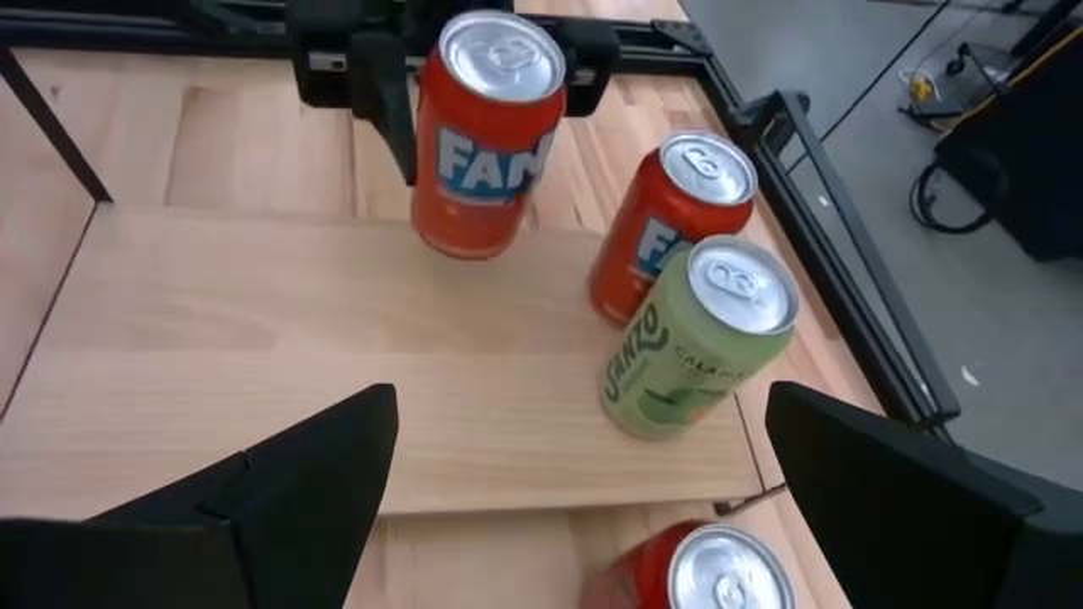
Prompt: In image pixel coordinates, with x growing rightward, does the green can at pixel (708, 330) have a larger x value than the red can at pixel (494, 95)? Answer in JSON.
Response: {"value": "yes"}

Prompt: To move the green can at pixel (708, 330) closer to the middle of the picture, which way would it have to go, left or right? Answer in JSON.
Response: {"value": "left"}

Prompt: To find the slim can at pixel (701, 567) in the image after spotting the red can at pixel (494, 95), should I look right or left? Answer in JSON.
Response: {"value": "right"}

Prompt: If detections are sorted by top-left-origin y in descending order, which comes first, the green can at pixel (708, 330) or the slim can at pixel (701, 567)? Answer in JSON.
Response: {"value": "the slim can"}

